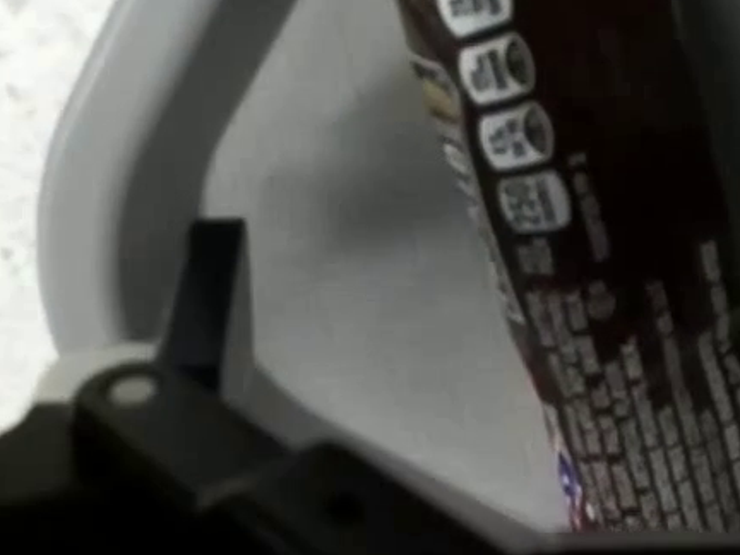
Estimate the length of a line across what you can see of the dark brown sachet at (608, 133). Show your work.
Physical span ≈ 3.0 cm
Endpoints: (454, 169), (705, 112)
Span in pixels = √((705 - 454)² + (169 - 112)²) = 257 px
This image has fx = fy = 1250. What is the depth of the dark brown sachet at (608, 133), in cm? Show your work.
Distance = focal length · physical span / span in pixels = 1250 · 3.0 / 257 = 14.6 cm
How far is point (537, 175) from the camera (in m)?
0.145
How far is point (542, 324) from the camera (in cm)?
15.4
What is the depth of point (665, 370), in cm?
15.5
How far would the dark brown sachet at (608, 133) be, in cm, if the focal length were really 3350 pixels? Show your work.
Distance = focal length · physical span / span in pixels = 3350 · 3.0 / 257 = 39.1 cm
